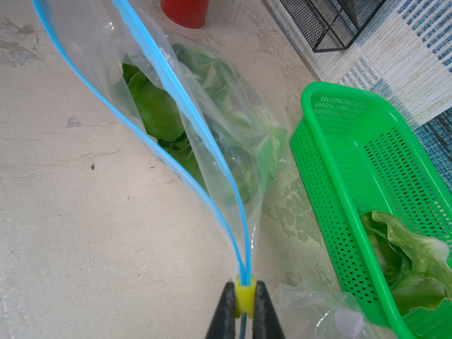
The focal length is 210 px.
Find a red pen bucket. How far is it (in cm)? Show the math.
Pixel: (183, 3)
Opposite edges: (162, 9), (207, 9)
Size in pixels = 207 - 162 = 45 px
Actual size ≈ 8.9 cm
Depth = focal length * actual size / size in pixels = 210 * 8.9 / 45 = 41.5 cm
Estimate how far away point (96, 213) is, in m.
0.24
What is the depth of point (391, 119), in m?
0.44
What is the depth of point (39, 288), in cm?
19.5
